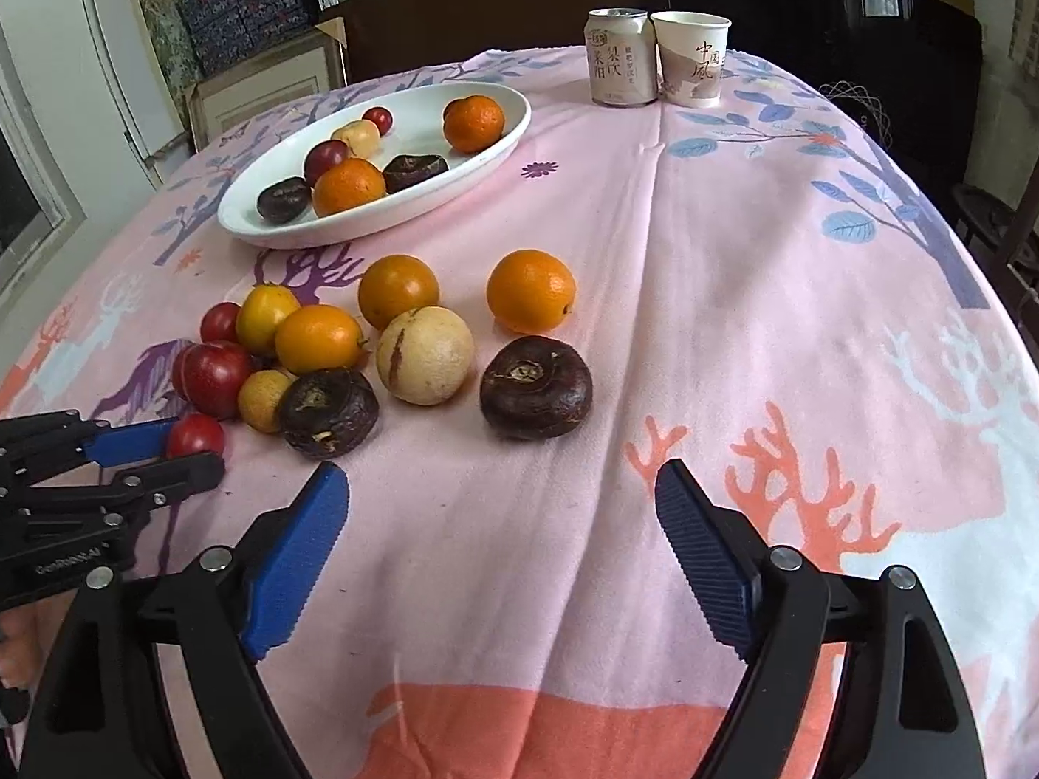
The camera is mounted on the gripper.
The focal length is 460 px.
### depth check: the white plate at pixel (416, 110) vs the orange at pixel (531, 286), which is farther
Farther: the white plate

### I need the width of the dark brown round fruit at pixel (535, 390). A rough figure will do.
Around 4 cm, I'd say.

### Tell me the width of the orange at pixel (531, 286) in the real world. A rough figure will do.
Approximately 4 cm.

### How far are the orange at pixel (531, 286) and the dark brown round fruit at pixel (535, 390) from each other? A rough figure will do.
About 5 cm, straight-line.

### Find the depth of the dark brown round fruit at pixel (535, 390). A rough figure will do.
The dark brown round fruit at pixel (535, 390) sits about 16 cm away.

